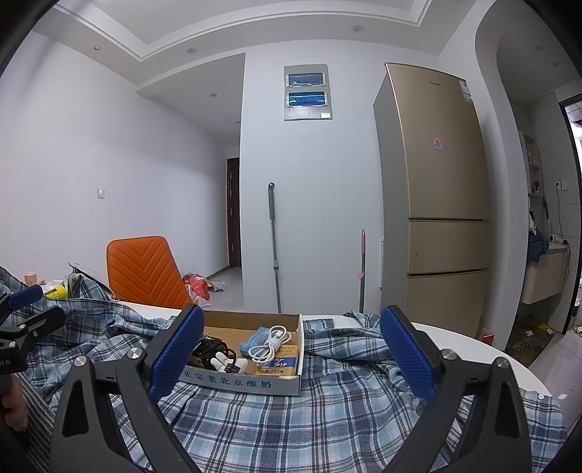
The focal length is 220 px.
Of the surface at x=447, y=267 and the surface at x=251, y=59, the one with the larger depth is the surface at x=251, y=59.
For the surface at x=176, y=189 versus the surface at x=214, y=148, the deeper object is the surface at x=214, y=148.
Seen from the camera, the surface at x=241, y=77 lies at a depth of 1.80 m.
